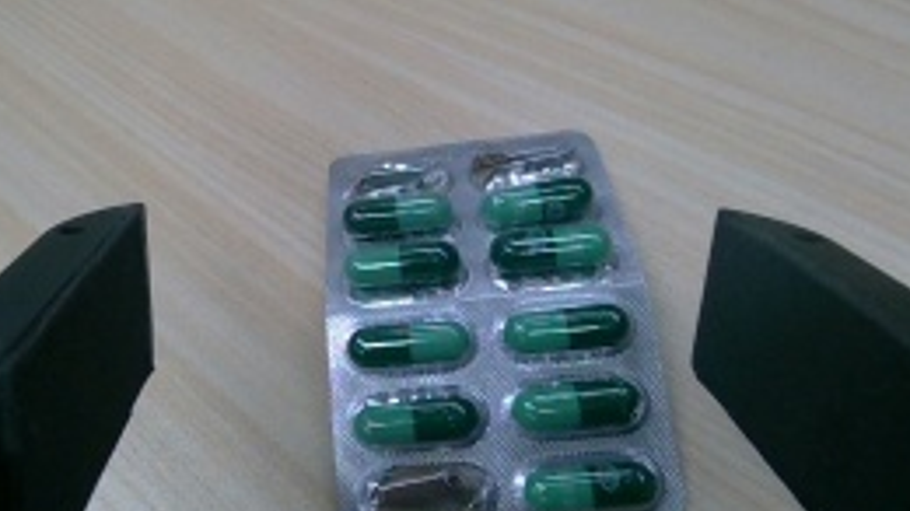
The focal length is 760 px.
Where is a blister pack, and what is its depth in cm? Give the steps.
Pixel: (495, 376)
Edge pixels: (331, 355), (655, 330)
Span in the image = √((655 - 331)² + (355 - 330)²) = 325 px
Physical span ≈ 5.7 cm
Distance from the camera = focal length × physical span / span in the image = 760 × 5.7 / 325 = 13.3 cm
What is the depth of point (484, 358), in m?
0.133
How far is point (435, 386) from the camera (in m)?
0.132
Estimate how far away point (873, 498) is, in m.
0.070
